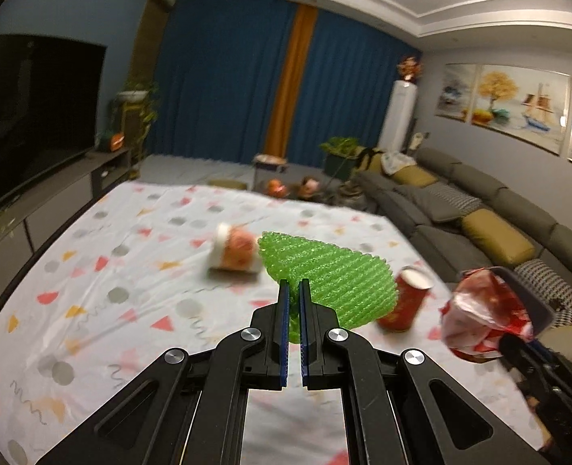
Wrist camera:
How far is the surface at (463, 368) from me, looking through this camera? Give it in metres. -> 0.251 metres
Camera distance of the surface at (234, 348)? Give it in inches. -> 2.7 inches
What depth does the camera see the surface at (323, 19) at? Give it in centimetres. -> 232.6 centimetres
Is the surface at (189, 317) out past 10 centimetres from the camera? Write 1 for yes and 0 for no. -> 1
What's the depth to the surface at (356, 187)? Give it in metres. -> 1.060 metres
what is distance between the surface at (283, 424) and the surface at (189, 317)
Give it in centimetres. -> 16.5 centimetres
